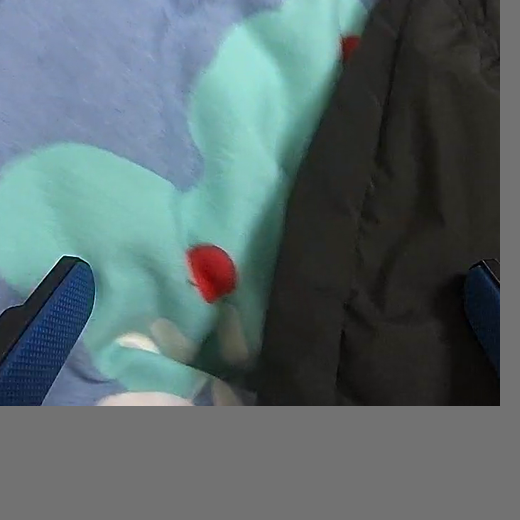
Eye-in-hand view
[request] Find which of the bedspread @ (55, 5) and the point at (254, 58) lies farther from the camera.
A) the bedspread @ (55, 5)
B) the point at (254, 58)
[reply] B
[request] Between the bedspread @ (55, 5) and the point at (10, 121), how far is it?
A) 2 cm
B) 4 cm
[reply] B
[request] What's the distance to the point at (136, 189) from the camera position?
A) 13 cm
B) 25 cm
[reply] A
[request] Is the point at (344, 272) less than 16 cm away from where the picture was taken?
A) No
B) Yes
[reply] B
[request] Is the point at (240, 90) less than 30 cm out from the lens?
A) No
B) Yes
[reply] B
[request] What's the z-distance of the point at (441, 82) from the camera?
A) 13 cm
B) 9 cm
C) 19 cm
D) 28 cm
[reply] A
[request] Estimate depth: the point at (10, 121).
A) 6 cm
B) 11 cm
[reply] B
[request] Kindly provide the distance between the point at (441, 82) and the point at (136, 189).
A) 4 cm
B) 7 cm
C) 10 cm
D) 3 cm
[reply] C
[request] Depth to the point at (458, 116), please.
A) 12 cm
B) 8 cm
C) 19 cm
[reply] A
